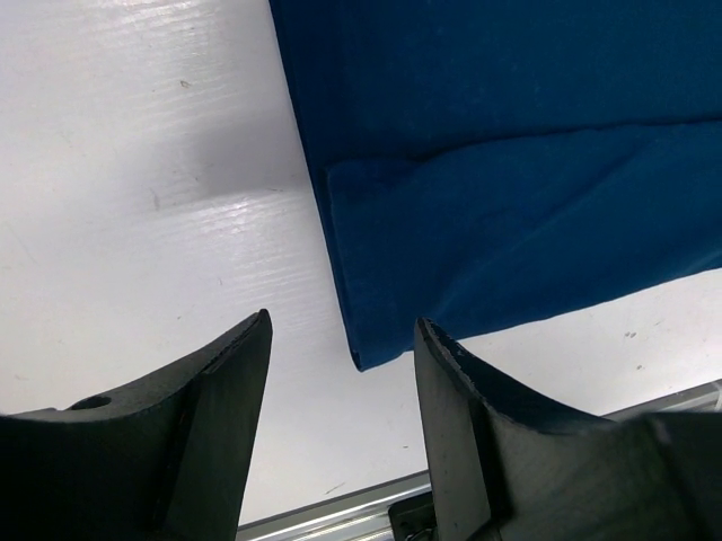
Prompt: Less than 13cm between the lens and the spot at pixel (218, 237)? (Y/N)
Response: N

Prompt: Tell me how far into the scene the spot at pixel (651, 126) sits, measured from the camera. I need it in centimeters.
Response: 22.8cm

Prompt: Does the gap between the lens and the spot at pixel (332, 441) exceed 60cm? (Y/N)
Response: N

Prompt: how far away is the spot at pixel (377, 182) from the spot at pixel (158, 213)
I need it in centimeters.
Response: 10.2cm

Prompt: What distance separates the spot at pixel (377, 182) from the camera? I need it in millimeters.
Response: 212mm

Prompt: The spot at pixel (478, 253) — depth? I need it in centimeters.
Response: 24.5cm

